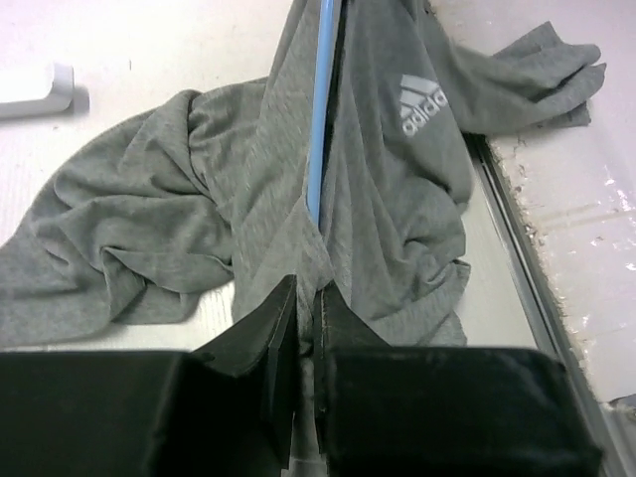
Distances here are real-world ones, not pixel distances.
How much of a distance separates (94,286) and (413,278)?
204 mm

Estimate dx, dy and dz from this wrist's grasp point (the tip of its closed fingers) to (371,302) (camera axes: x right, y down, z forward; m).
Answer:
(0.035, 0.019, 0.079)

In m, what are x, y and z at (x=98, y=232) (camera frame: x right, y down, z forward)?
(-0.142, -0.007, 0.237)

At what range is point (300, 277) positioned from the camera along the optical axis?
126 millimetres

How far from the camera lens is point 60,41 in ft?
1.057

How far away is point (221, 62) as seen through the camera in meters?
0.327

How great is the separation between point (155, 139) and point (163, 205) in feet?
0.159

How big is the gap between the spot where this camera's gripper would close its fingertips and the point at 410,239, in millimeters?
124

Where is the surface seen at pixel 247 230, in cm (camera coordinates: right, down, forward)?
(-4.4, -0.8, 22.5)

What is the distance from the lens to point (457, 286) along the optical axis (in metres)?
0.248

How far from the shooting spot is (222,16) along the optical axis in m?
0.345

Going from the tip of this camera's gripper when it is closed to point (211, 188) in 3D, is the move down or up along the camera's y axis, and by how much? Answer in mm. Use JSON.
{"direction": "up", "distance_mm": 52}

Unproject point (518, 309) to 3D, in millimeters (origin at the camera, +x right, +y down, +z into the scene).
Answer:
(141, 48, 272)

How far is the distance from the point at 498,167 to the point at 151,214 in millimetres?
268

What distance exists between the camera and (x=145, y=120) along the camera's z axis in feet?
0.896

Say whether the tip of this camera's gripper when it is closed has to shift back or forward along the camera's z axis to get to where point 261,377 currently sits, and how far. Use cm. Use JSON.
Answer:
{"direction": "back", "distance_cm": 7.8}

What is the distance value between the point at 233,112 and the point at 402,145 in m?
0.124

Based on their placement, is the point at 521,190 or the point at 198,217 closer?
the point at 198,217

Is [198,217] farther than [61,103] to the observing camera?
No

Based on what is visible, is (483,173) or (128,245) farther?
(483,173)

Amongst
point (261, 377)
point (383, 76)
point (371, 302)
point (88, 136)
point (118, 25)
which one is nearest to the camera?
point (261, 377)

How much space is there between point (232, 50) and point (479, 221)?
10.13 inches

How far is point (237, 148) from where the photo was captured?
0.859ft

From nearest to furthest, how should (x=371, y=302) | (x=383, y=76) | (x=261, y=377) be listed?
(x=261, y=377), (x=371, y=302), (x=383, y=76)

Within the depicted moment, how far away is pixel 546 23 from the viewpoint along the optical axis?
0.348 metres

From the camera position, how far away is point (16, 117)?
29.5 cm

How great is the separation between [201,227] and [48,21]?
260 mm
